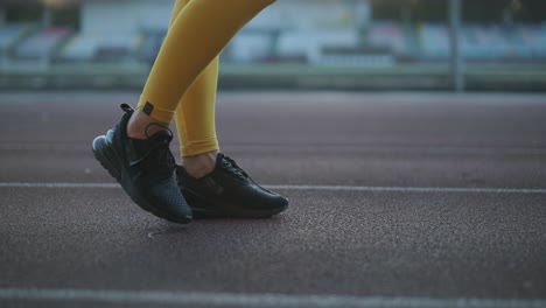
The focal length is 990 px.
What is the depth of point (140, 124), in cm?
215.4
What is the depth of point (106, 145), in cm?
222.4
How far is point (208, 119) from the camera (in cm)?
230.2
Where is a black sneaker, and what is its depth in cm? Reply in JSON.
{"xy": [144, 169], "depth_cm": 215.1}
